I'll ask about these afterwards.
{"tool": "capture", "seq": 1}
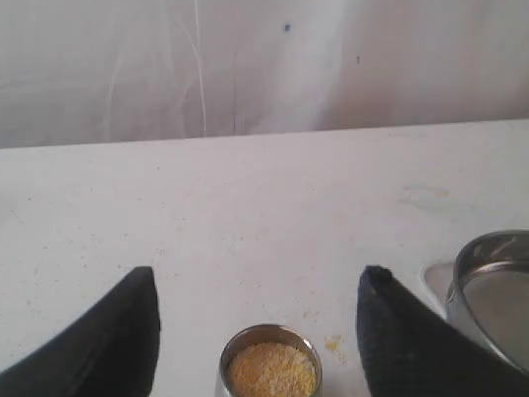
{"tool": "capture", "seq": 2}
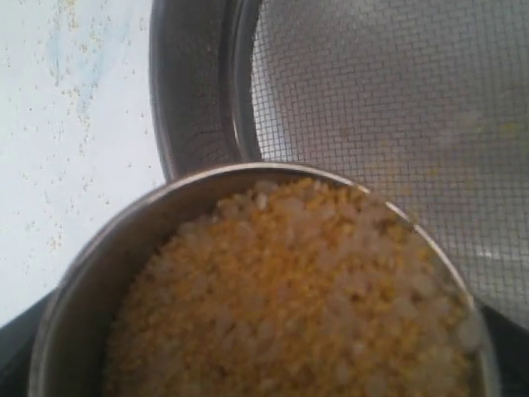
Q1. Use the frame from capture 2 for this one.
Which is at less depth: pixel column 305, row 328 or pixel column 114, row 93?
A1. Pixel column 305, row 328.

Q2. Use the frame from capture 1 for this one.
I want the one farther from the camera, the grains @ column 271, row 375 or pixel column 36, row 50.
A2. Pixel column 36, row 50.

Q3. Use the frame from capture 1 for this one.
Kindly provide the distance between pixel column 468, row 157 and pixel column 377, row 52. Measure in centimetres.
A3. Approximately 21.0 cm.

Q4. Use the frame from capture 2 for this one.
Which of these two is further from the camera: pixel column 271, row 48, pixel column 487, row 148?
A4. Pixel column 271, row 48.

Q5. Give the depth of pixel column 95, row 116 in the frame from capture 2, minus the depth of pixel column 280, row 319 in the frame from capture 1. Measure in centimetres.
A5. -15.0 cm.

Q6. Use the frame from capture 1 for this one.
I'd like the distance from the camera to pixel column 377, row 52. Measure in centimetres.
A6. Approximately 75.4 cm.

